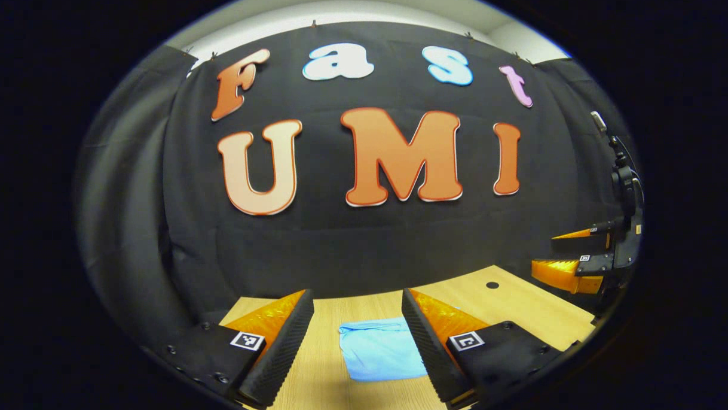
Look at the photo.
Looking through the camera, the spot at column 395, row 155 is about fifty-four centimetres away.
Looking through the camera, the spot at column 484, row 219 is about sixty-three centimetres away.
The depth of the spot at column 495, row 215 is sixty-three centimetres.
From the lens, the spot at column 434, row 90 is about fifty-two centimetres away.
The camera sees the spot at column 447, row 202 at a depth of sixty centimetres.
